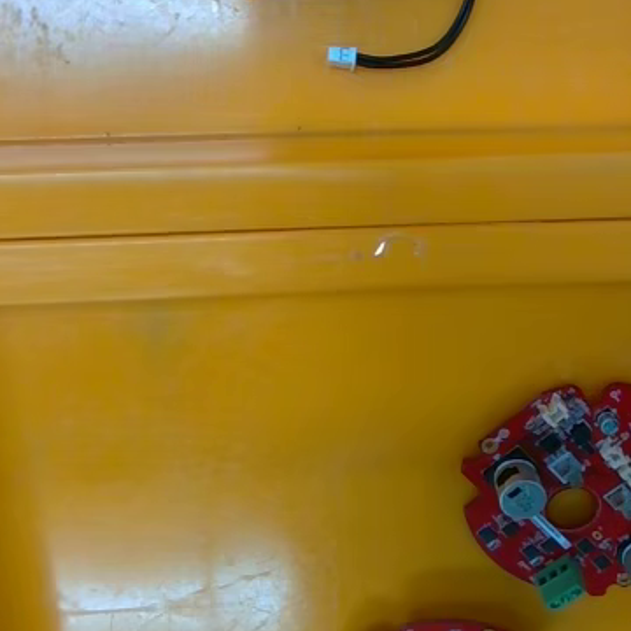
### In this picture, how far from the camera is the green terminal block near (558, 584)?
Around 10.3in

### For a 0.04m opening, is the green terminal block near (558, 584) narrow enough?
Yep

